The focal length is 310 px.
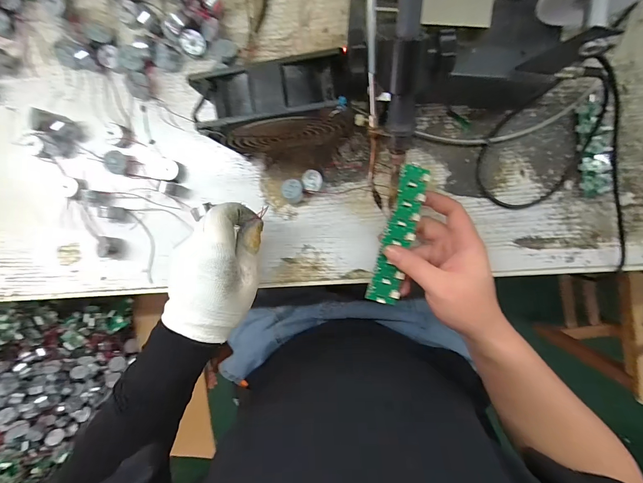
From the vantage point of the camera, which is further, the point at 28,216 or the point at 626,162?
the point at 28,216

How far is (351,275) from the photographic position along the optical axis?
0.358m

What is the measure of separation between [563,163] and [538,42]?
0.443 feet

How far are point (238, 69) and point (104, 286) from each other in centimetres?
30.5

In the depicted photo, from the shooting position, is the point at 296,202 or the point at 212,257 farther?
the point at 296,202

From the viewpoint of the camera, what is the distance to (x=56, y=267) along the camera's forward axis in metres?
0.374

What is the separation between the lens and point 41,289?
1.241ft

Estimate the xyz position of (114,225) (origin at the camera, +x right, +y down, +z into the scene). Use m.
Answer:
(-0.235, -0.019, 0.355)

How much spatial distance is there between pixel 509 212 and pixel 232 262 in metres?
0.297

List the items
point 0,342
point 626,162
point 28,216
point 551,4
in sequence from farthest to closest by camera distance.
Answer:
point 0,342
point 28,216
point 626,162
point 551,4

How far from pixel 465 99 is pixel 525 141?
3.07 inches

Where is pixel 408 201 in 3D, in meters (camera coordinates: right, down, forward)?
(0.085, -0.040, 0.307)

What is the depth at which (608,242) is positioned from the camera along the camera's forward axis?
1.097 feet

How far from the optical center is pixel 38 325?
47.7cm

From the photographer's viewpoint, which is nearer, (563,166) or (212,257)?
(212,257)

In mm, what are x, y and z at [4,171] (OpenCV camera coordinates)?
(-363, -80, 358)

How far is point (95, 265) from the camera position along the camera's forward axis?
0.370 m

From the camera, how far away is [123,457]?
278mm

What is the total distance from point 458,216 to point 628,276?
611 millimetres

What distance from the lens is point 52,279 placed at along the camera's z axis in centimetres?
37.6

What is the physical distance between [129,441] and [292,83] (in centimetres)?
34.0

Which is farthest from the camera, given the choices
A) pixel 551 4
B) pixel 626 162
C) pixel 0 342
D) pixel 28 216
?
pixel 0 342

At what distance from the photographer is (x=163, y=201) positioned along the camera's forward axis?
0.358 m
